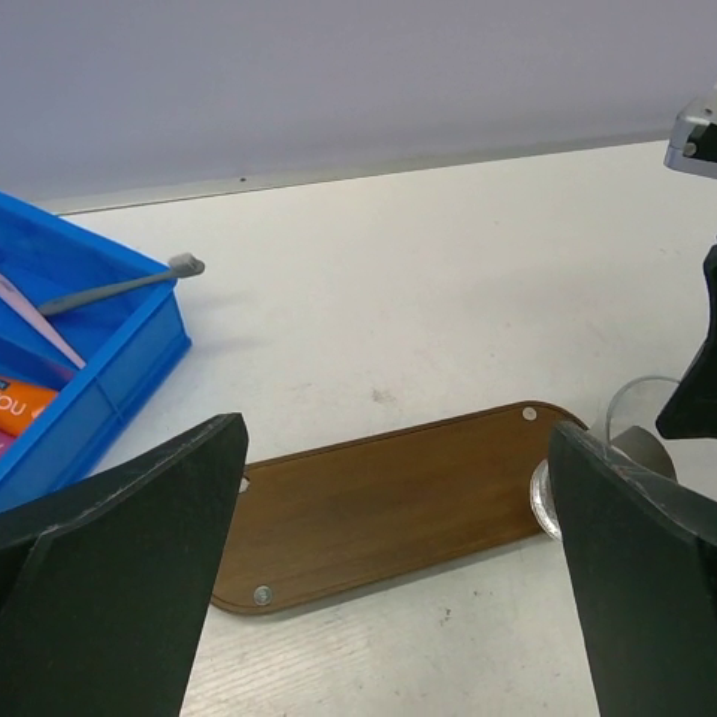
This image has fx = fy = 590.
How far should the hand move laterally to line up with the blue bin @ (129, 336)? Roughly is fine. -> Left 0.19 m.
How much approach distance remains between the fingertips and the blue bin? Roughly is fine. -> 0.17 m.
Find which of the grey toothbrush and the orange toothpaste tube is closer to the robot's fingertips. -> The grey toothbrush.
